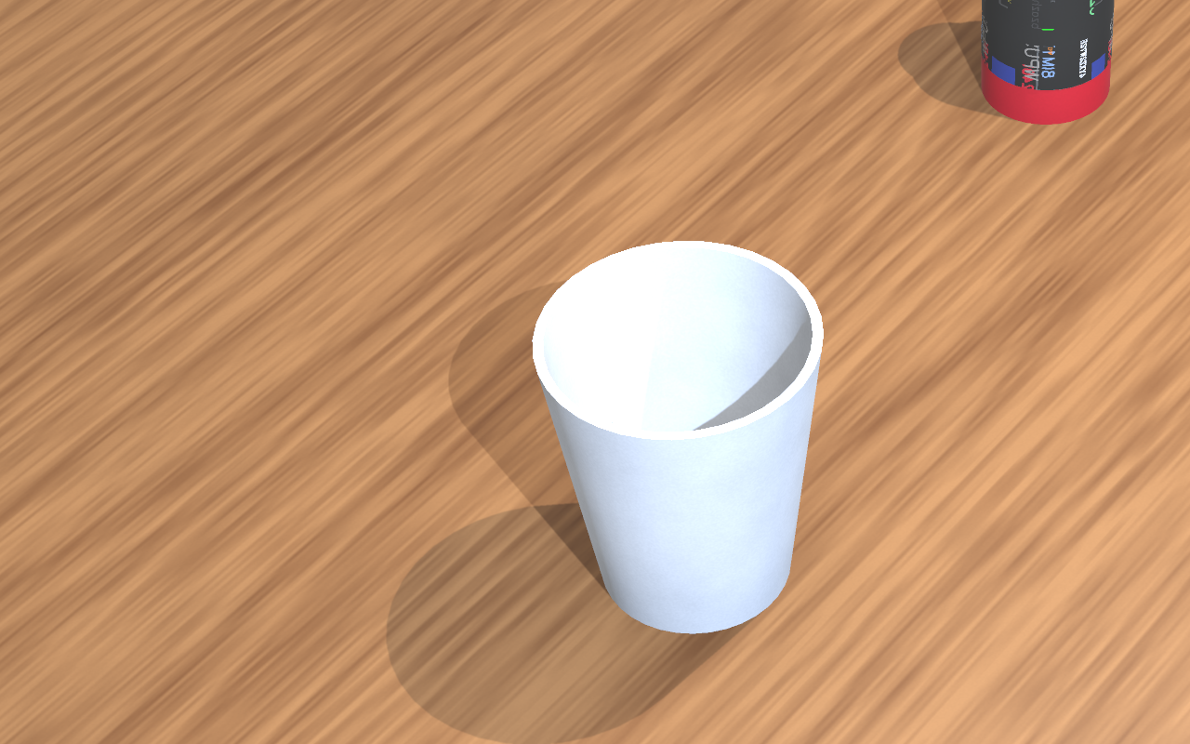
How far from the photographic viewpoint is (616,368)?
2.856 ft

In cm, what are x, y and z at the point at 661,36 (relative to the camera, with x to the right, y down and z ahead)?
(2.4, -12.1, 107.7)

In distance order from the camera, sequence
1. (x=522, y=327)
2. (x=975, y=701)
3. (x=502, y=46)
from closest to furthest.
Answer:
(x=975, y=701) → (x=522, y=327) → (x=502, y=46)

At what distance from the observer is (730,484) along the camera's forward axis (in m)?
0.816

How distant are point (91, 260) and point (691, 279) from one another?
0.824 ft

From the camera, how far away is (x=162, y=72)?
1.086 meters

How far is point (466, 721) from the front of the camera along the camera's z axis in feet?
2.794

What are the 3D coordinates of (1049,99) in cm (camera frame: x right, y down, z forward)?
(15.5, -9.3, 101.6)

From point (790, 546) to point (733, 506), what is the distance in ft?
0.160

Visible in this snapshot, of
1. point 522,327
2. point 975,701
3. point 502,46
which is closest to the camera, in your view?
point 975,701

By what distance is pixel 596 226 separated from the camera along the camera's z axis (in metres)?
1.004

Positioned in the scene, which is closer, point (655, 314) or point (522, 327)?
point (655, 314)

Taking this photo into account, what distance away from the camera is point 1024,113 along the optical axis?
102.3cm

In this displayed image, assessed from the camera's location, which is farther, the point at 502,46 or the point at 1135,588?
the point at 502,46

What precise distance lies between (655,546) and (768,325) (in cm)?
7.2

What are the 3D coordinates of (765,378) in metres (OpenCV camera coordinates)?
(0.050, 0.002, 0.867)

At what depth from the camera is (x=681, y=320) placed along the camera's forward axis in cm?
86.8

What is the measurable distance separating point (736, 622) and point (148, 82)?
345 mm

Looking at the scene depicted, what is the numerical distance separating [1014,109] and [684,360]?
0.208 meters

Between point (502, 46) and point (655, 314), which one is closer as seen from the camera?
point (655, 314)

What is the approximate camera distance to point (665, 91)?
1054 mm

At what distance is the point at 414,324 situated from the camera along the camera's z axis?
97.6 cm

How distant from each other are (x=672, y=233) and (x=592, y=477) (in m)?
0.189
